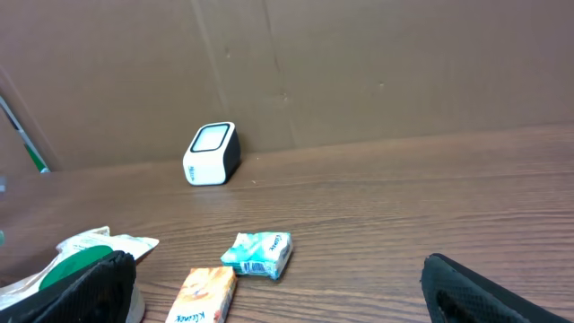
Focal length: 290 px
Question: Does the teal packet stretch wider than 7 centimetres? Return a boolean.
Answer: false

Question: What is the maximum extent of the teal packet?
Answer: 7.8 centimetres

